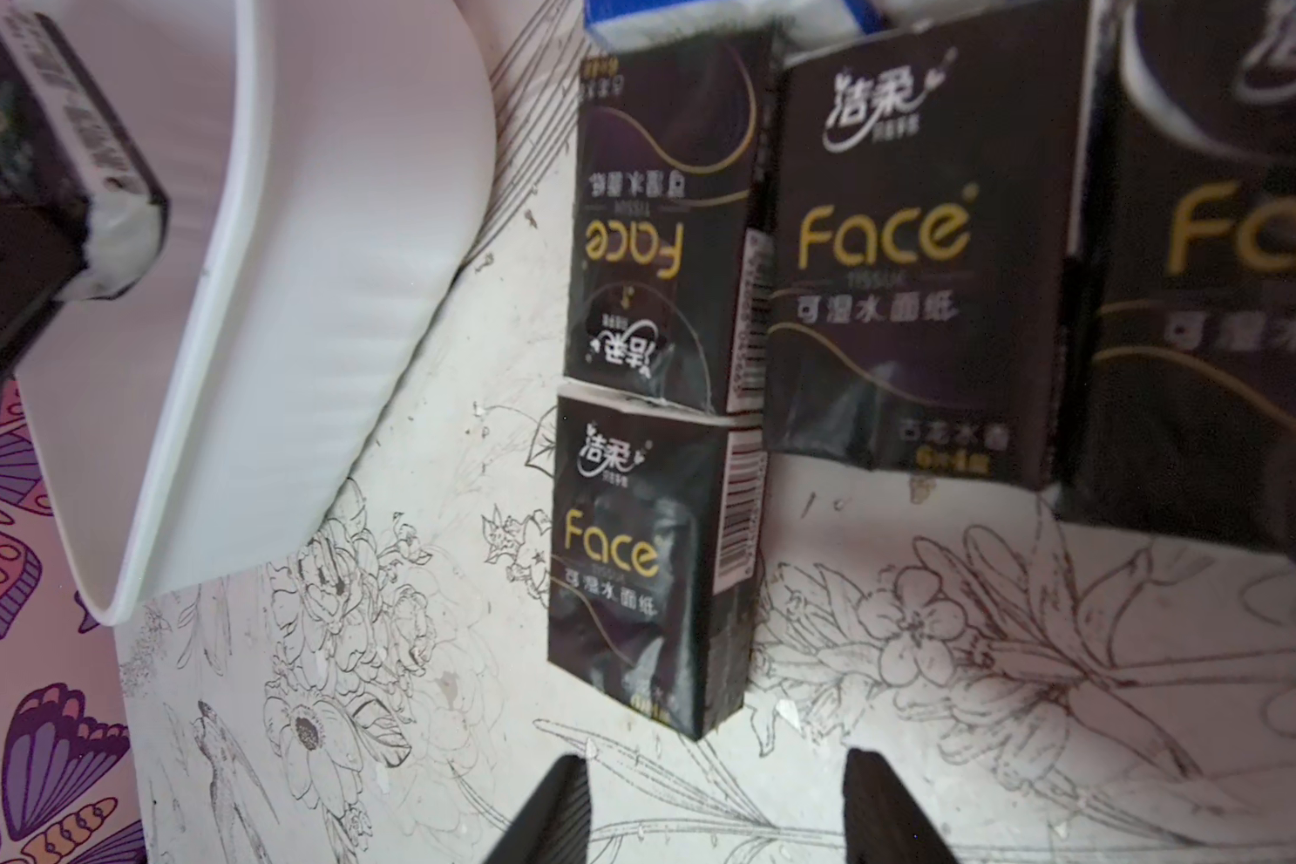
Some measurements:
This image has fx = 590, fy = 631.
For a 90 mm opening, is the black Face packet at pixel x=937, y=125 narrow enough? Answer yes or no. yes
